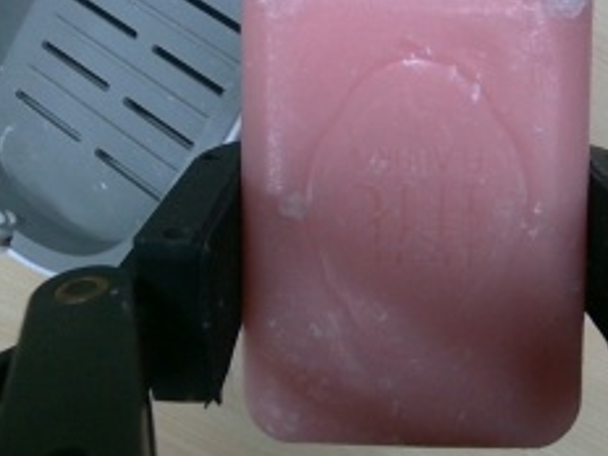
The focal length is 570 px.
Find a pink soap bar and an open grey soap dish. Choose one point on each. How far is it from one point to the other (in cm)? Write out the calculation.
Pink soap bar: pixel (412, 187), depth ≈ 7.8 cm
Open grey soap dish: pixel (103, 30), depth ≈ 15.7 cm
Difference in the image plane ≈ 8.6 cm
Depth difference = 15.7 − 7.8 = 7.9 cm
Straight-line distance = √(difference in the image plane² + depth difference²) = √(8.6² + 7.9²) = 11.7 cm
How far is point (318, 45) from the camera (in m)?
0.08
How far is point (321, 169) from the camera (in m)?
0.08
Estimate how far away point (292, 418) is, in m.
0.08
